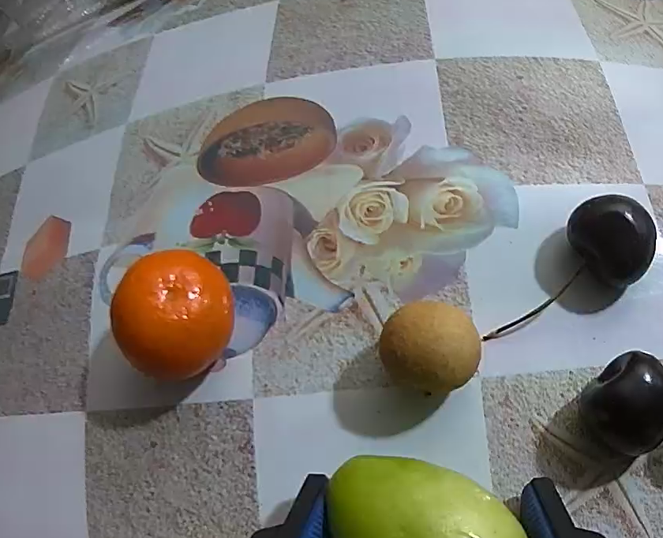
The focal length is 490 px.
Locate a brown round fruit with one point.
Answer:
(428, 348)

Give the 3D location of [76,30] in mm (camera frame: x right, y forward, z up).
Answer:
(-174, 263, 164)

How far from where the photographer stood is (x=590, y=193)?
14.3cm

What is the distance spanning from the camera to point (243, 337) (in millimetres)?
148

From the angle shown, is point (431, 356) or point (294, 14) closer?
point (431, 356)

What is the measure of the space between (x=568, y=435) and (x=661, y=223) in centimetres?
7.9

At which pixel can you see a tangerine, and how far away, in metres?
(170, 313), 0.124 metres

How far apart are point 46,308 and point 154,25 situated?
159mm

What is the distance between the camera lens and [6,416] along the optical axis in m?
0.160

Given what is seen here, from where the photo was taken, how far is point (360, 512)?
93 mm

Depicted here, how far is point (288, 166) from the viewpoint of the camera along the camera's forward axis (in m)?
0.170

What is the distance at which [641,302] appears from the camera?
0.125 meters

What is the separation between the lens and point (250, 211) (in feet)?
0.544

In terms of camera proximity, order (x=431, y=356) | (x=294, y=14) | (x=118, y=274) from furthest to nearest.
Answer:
(x=294, y=14)
(x=118, y=274)
(x=431, y=356)

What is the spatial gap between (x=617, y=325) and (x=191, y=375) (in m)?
0.126

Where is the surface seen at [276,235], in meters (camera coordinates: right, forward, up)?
(-0.018, 0.159, 0.011)

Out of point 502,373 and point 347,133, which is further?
point 347,133

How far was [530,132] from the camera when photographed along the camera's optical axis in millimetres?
157

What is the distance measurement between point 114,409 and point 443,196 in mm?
130
